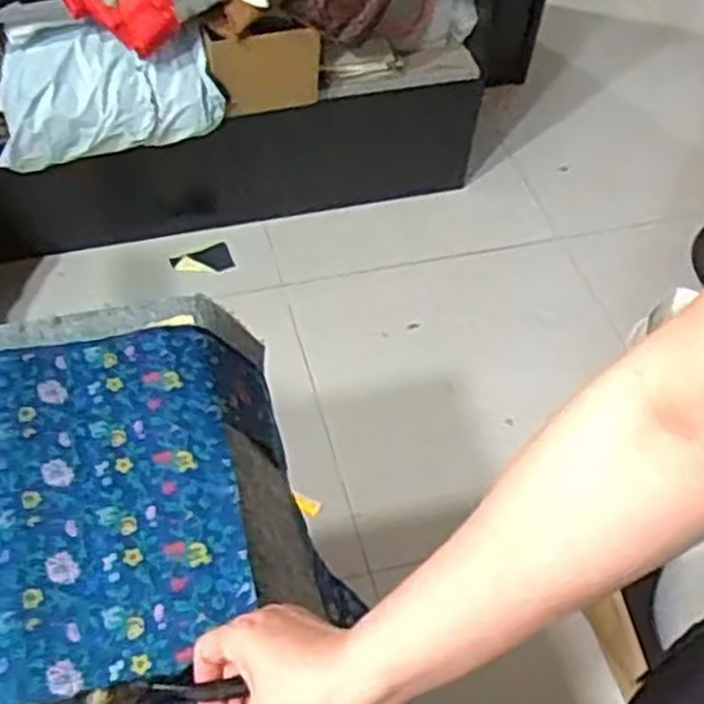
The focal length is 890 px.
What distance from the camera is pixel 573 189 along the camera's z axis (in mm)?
2027

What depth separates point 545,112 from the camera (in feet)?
7.141

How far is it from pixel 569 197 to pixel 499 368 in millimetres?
541

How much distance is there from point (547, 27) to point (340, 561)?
151.7 cm

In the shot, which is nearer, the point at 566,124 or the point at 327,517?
the point at 327,517

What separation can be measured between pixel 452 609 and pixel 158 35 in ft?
3.930

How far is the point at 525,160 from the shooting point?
2.073 m

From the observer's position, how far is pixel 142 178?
5.311 feet

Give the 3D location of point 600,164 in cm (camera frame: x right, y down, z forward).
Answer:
(58.1, -43.9, 207.7)

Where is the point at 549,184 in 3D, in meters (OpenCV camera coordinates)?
(0.453, -0.385, 2.033)

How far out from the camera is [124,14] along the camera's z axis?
4.495ft

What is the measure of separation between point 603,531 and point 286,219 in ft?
4.969

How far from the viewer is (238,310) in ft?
5.616

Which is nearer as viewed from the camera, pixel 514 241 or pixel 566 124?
pixel 514 241

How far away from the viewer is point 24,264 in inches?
67.69

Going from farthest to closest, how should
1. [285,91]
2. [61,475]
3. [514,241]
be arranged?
1. [514,241]
2. [285,91]
3. [61,475]

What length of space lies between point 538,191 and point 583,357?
1.630 feet

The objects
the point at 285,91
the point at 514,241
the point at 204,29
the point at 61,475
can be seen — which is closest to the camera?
the point at 61,475

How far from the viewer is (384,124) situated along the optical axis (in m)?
1.779

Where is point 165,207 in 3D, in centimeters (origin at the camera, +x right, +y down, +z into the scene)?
(-37.1, -28.8, 174.0)

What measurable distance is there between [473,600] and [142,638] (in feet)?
0.839

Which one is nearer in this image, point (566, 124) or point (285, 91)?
point (285, 91)

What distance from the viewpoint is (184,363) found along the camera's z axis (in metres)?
0.726
